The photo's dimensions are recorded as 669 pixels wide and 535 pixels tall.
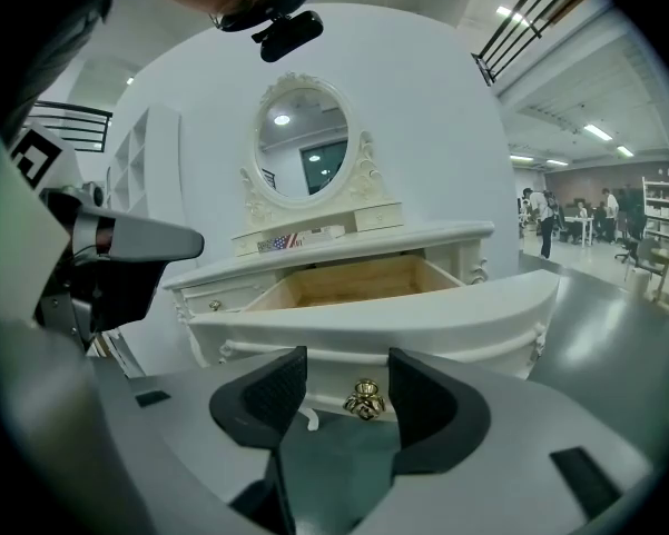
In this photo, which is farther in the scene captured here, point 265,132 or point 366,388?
point 265,132

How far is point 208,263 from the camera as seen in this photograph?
2.983ft

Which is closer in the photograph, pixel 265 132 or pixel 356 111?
pixel 356 111

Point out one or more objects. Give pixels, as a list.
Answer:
- knob [366,399]

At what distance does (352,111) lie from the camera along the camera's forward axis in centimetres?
56.3

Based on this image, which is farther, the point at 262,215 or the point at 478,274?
the point at 262,215

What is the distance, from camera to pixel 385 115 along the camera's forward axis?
55.4 centimetres

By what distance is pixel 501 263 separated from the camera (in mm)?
617

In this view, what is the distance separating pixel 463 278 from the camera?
301mm

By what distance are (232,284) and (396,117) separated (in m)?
0.88

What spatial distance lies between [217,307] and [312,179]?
630 mm

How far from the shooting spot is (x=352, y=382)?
4.44 inches

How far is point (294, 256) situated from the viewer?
0.33m

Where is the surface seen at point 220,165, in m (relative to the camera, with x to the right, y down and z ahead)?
(-0.620, -0.549, 0.735)

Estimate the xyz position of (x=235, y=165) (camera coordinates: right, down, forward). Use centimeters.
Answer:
(-51.5, -52.3, 72.1)

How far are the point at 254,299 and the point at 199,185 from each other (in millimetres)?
902

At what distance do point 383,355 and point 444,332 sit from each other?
44 millimetres

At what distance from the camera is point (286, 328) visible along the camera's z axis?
0.12 meters
